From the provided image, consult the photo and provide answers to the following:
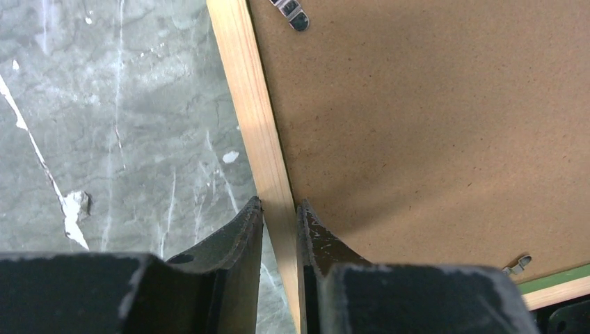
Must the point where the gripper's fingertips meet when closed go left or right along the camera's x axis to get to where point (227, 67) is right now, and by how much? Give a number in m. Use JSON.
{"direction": "left", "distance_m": 0.022}

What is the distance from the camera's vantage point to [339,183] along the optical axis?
15.7 cm

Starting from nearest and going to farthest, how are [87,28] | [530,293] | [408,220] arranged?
[87,28], [408,220], [530,293]

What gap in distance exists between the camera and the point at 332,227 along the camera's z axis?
0.538 feet

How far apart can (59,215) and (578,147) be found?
0.28 m

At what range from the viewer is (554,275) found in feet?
0.65

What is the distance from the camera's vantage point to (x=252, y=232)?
0.10m

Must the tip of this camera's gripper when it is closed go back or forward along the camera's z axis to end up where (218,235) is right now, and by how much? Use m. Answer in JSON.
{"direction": "back", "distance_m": 0.054}

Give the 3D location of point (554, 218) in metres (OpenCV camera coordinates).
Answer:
(0.162, 0.031, 0.185)

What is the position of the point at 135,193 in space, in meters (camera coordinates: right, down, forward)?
(-0.079, 0.012, 0.149)

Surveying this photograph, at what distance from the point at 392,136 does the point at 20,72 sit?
0.559ft

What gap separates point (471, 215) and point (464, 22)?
4.12 inches

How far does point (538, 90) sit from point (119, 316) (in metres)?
0.20

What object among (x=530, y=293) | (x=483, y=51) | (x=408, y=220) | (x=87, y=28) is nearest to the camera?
(x=87, y=28)

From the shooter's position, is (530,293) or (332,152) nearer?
(332,152)

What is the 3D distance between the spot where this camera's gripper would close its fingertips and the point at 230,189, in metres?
0.03

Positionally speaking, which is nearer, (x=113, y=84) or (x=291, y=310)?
(x=113, y=84)

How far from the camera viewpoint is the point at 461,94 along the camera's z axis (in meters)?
0.15

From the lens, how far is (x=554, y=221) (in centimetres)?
18.5

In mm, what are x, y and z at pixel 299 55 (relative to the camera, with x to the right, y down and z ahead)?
(2, -51, 135)

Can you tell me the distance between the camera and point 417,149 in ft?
0.51

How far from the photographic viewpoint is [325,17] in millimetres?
132

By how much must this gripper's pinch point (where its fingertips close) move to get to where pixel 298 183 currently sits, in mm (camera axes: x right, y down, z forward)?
(8, -10, 4)

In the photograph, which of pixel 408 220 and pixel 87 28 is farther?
pixel 408 220

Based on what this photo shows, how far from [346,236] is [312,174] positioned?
0.04 metres

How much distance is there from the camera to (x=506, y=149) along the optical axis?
6.48 inches
